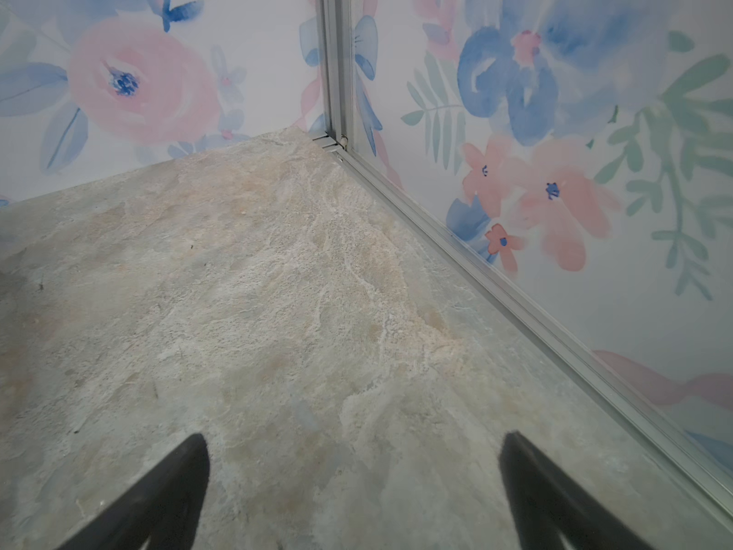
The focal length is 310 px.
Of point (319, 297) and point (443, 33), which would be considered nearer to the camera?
point (319, 297)

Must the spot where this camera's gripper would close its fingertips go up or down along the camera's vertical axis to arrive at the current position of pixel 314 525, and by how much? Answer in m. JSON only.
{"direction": "down", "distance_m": 0.069}

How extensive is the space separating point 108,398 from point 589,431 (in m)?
0.301

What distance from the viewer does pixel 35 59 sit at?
0.291 m

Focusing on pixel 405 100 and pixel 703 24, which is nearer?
pixel 703 24

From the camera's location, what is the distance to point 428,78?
320 mm

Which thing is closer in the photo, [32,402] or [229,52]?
[32,402]

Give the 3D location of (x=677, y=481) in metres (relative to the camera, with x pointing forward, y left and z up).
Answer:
(0.172, -0.167, -0.103)

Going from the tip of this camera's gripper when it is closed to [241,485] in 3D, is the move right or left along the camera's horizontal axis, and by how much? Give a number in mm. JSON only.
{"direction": "left", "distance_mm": 64}

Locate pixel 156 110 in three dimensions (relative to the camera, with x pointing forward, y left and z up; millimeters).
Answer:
(366, 256, 189)

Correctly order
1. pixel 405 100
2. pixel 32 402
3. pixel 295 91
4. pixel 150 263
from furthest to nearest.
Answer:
pixel 295 91 → pixel 405 100 → pixel 150 263 → pixel 32 402

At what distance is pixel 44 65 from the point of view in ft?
0.972

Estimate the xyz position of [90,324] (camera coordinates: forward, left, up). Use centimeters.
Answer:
(23.0, 21.4, -3.6)

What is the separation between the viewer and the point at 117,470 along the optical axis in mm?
168

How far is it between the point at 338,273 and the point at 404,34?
0.825 feet

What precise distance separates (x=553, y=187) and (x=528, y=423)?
0.169 m

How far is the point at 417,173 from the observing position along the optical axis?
0.393 metres

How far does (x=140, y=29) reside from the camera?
320 mm

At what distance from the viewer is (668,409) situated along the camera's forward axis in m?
0.236

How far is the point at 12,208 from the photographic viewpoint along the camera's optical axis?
321 mm

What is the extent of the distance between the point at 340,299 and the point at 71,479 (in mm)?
188

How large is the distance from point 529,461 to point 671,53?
21.7 cm

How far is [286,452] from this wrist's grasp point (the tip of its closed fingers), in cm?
10.3

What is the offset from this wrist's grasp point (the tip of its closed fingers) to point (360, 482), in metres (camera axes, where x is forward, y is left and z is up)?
(0.074, -0.001, -0.056)

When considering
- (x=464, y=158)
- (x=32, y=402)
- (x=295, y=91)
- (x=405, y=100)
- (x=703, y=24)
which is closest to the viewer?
(x=703, y=24)

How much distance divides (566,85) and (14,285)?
46.1 centimetres

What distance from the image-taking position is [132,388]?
0.198 meters
